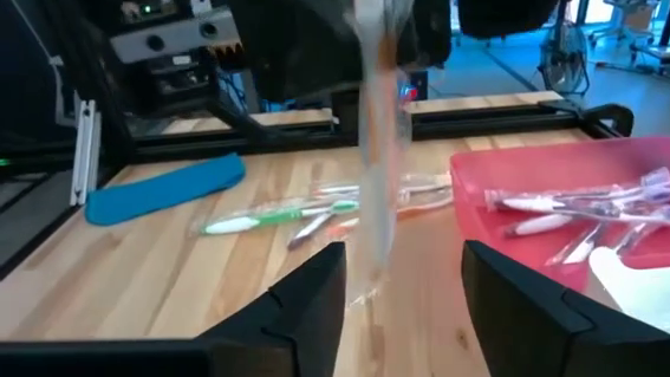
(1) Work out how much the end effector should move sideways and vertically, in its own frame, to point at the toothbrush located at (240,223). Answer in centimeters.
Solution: 16.8 to the left, 12.9 down
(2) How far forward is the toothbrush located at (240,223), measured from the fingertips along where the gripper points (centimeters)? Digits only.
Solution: 31.1
